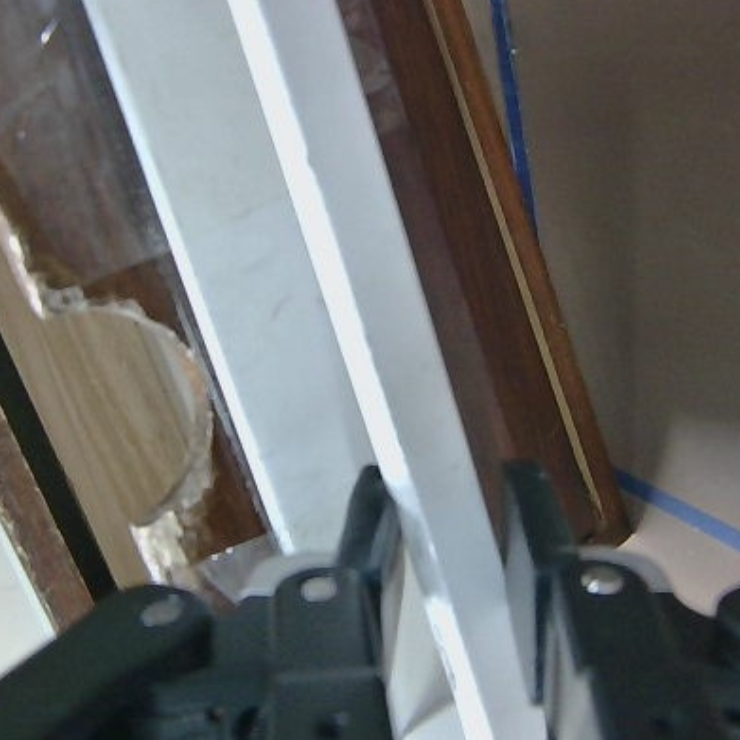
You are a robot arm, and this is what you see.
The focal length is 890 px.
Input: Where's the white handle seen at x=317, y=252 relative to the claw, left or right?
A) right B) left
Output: B
